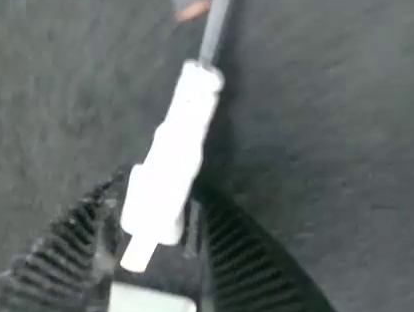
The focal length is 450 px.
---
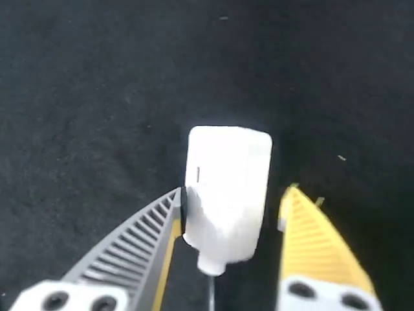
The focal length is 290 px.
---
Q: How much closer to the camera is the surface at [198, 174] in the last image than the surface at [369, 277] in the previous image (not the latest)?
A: 1.0 in
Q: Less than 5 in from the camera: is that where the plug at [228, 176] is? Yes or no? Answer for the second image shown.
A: yes
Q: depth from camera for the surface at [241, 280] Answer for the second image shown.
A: about 5.2 in
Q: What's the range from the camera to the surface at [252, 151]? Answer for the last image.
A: about 4.3 in
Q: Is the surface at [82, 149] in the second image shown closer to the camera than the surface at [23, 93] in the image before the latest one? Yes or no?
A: no
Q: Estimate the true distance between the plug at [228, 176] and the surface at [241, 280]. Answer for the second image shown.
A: about 2.1 in
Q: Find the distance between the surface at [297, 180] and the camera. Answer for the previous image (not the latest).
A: about 4.8 in
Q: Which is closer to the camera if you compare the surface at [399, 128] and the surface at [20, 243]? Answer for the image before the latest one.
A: the surface at [399, 128]
